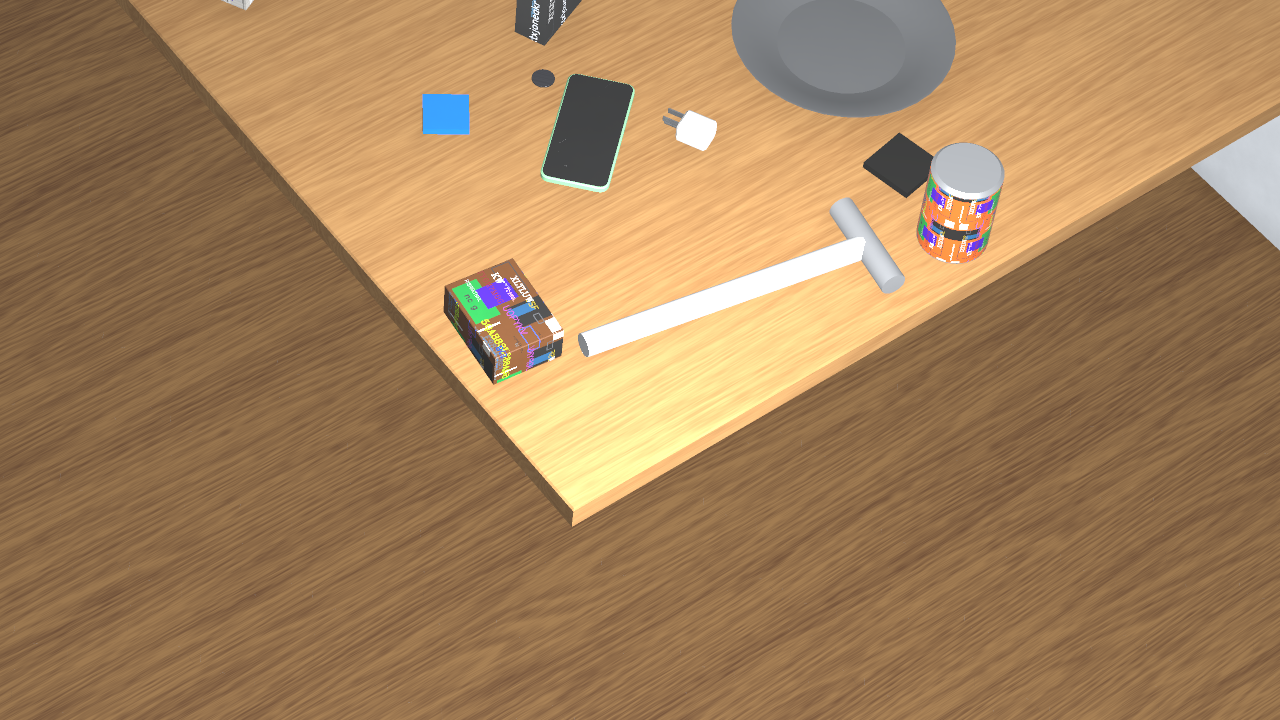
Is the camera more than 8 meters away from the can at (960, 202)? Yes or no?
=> no
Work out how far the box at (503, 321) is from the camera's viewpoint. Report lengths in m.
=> 3.17 meters
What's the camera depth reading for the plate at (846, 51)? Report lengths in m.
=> 3.47 meters
